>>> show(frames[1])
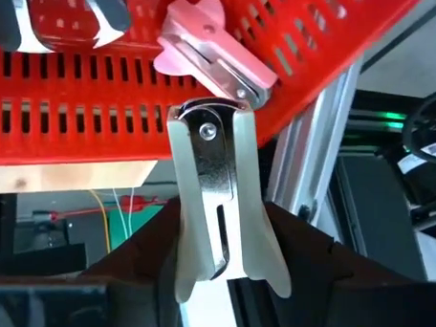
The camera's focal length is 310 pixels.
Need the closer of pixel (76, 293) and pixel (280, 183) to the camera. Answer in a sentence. Out of pixel (76, 293) and pixel (280, 183), closest to the camera is pixel (76, 293).
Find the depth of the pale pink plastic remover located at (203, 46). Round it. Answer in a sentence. The depth of the pale pink plastic remover located at (203, 46) is 13 centimetres.
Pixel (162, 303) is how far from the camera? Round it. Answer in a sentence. The camera's distance to pixel (162, 303) comes out to 6 centimetres.
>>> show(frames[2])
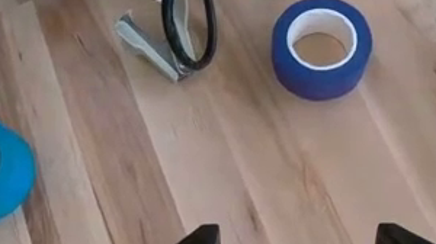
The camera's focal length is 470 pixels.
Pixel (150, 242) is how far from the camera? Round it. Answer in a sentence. Pixel (150, 242) sits 28 centimetres from the camera.
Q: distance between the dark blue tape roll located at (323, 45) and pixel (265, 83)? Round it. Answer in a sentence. The distance separating the dark blue tape roll located at (323, 45) and pixel (265, 83) is roughly 5 centimetres.
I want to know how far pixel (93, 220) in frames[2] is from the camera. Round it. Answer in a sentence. The distance between the lens and pixel (93, 220) in frames[2] is 29 centimetres.
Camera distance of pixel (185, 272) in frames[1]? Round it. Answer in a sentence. Pixel (185, 272) in frames[1] sits 9 centimetres from the camera.
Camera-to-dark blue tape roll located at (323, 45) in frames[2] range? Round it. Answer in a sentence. The dark blue tape roll located at (323, 45) in frames[2] has a depth from the camera of 31 centimetres.
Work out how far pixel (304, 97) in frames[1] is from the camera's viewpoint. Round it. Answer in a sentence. The camera depth at pixel (304, 97) in frames[1] is 12 centimetres.
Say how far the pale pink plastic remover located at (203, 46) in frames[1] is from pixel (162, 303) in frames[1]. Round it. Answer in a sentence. The 3D distance between the pale pink plastic remover located at (203, 46) in frames[1] and pixel (162, 303) in frames[1] comes to 10 centimetres.
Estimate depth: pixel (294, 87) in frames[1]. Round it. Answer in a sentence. The camera's distance to pixel (294, 87) in frames[1] comes out to 12 centimetres.
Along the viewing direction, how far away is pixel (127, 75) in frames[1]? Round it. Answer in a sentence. The camera's distance to pixel (127, 75) in frames[1] comes out to 15 centimetres.
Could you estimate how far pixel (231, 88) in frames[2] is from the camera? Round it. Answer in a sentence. The distance between the lens and pixel (231, 88) in frames[2] is 31 centimetres.
